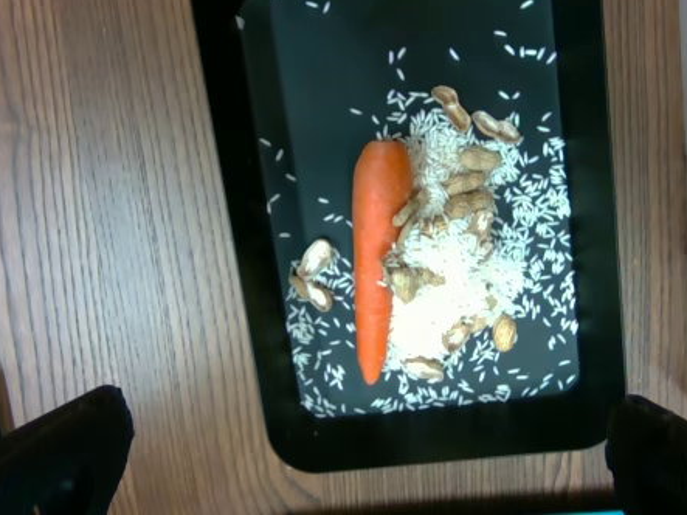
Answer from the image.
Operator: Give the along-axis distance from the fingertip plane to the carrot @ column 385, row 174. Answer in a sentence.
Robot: The gripper's remaining advance to be level with the carrot @ column 385, row 174 is 0.172 meters.
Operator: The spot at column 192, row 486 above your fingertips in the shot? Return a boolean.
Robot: False.
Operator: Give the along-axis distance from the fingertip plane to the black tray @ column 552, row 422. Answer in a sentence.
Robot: The gripper's remaining advance to be level with the black tray @ column 552, row 422 is 0.147 meters.
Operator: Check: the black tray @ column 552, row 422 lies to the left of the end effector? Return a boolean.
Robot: False
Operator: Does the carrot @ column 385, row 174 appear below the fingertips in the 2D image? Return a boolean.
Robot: False.
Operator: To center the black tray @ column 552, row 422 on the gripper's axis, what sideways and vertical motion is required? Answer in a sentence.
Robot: The in-plane displacement from the gripper axis to the black tray @ column 552, row 422 amounts to 0.107 meters right and 0.155 meters down.
